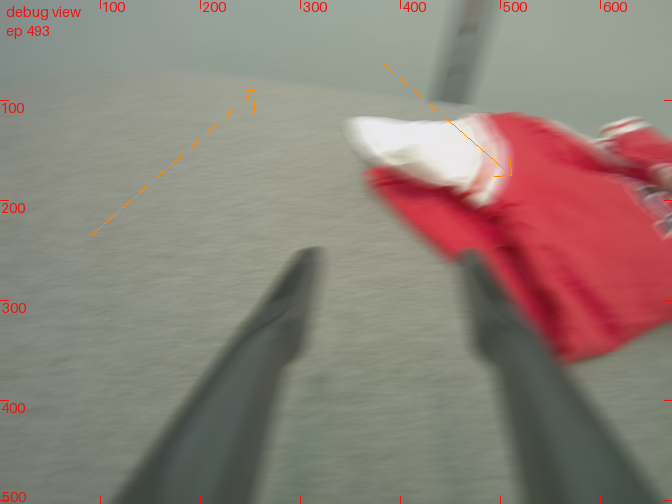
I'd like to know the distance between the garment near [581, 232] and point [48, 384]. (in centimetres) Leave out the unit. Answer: 25.4
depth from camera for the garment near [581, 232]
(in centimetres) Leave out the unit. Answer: 17.0
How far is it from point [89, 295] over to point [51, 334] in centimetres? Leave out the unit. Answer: 2.1
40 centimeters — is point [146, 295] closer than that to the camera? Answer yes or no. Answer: yes
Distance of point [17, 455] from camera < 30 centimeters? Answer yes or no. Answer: yes
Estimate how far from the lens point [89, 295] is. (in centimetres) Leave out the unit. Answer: 16.8
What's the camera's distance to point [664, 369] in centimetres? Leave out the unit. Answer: 14.7
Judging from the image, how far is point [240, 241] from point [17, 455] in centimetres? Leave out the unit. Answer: 11.8
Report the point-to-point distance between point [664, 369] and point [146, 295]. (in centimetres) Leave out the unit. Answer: 25.3
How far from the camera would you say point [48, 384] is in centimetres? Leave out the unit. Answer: 14.2
